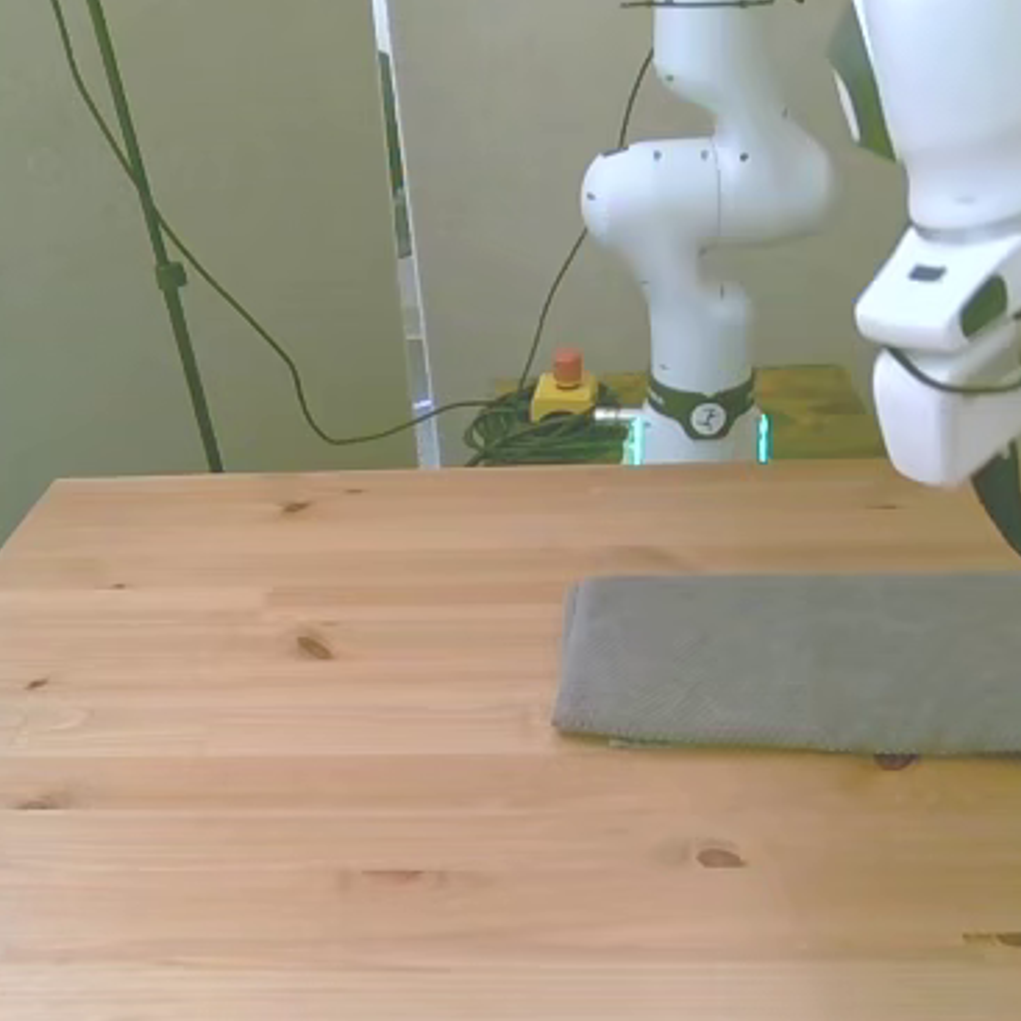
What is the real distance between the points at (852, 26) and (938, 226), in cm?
12.0
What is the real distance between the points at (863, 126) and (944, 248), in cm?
8.4
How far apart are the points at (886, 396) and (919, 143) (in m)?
0.124
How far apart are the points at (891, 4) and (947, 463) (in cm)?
22.3
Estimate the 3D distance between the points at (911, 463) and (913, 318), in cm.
8.2
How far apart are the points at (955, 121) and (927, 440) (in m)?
0.153
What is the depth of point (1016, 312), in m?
0.567
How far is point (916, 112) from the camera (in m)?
0.517
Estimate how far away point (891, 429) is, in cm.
58.4
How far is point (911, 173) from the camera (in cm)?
55.2
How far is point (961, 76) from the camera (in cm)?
49.6
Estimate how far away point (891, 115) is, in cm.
53.4
